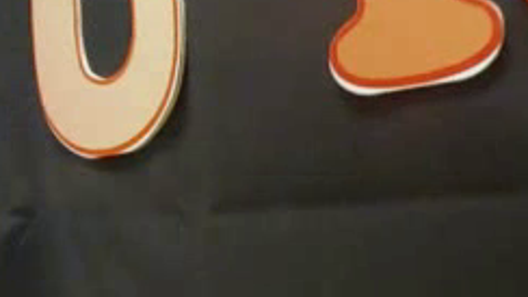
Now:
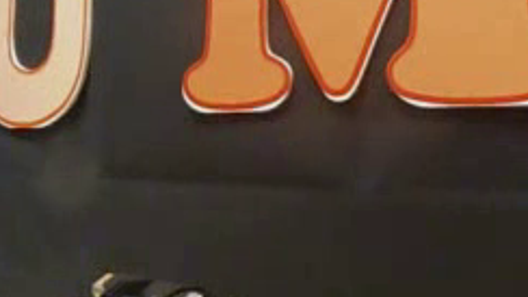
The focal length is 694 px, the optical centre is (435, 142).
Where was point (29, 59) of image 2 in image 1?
[105, 63]
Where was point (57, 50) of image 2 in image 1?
[141, 44]
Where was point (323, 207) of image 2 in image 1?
out of view
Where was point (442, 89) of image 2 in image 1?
out of view
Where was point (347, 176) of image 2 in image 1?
out of view
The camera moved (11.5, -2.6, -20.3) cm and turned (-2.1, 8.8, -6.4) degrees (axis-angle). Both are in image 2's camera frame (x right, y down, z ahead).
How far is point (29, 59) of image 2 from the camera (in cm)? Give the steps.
Match in image 1: (105, 63)
Lens distortion: too large to triangulate
Depth by eye ≈ 71.2 cm
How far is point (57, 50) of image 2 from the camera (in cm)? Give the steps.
Match in image 1: (141, 44)
Lens distortion: too large to triangulate
Depth by eye ≈ 69.2 cm
